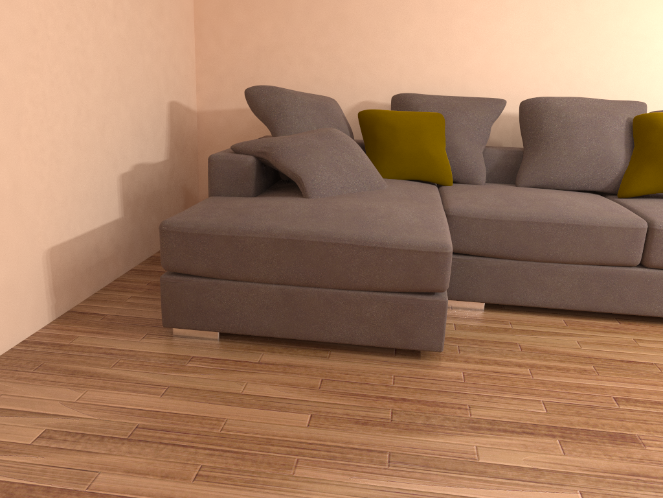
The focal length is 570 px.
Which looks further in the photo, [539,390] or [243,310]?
[243,310]

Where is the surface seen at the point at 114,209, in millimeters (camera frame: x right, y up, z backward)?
(-1239, 227, -3274)

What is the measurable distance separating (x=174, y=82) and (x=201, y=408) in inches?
104

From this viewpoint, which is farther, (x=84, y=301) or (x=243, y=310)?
(x=84, y=301)

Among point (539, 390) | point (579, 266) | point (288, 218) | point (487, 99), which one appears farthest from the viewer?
point (487, 99)

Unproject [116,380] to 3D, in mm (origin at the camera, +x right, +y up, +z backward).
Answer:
(-838, -515, -2243)

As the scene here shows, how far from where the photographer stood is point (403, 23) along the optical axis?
4.07m

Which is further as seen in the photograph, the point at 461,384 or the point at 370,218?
the point at 370,218

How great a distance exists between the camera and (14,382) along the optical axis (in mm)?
2207

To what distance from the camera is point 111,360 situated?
94.7 inches

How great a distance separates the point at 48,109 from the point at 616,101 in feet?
10.7

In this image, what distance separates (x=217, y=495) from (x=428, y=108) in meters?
2.87

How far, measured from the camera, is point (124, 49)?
10.7 ft

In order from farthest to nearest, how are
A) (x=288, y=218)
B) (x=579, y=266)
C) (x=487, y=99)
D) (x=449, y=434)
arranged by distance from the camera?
(x=487, y=99)
(x=579, y=266)
(x=288, y=218)
(x=449, y=434)

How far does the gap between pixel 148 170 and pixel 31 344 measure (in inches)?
58.6

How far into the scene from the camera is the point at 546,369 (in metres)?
2.46

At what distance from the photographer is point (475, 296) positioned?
304cm

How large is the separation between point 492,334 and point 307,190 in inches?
45.1

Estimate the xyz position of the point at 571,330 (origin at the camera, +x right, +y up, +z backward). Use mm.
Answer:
(1200, -406, -2872)

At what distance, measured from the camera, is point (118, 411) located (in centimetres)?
204

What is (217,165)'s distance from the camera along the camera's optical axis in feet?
9.96

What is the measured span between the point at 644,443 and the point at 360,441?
979mm

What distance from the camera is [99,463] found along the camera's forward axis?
1764mm
